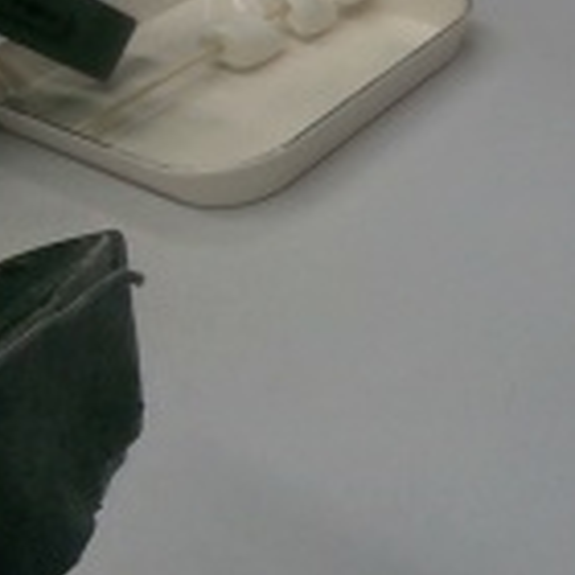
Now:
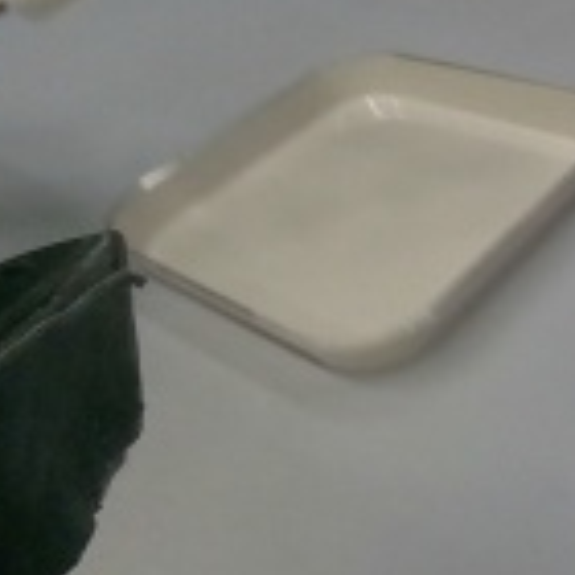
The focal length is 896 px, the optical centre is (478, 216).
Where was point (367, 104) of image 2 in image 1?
out of view
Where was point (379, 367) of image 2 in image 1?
[230, 200]
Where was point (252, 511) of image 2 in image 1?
hidden
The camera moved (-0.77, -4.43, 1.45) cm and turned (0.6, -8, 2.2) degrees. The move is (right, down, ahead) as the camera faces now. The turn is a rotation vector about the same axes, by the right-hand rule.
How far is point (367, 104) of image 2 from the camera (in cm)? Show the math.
In image 1: out of view, so can't triangulate
Estimated depth ≈ 39.8 cm
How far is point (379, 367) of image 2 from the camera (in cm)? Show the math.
In image 1: (230, 200)
Lens distortion: small
Without the rotation = (230, 200) rotated by (-0.6, 8, -2.2) degrees = (360, 217)
Parallax in y = 217 - 367 = -150 px
Pixels from centre = 217 - 216 = 1 px
Depth = (focal length · move down - pixels from centre · move ahead) / parallax = (896 · (-4.43) - 1 · 1.45) / (-150) = (-3969.28 - 1.45) / (-150) = -3970.73 / (-150) = 26.5 cm
